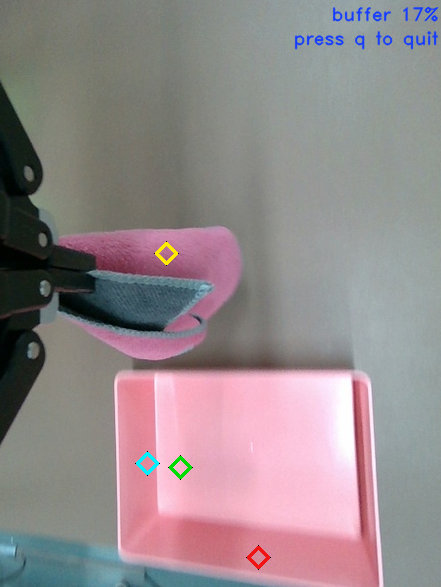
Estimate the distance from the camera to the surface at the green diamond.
0.567 meters
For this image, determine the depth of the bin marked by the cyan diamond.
0.554 meters
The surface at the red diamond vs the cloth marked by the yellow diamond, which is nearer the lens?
the cloth marked by the yellow diamond
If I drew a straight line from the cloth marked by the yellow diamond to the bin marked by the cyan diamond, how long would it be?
0.455 meters
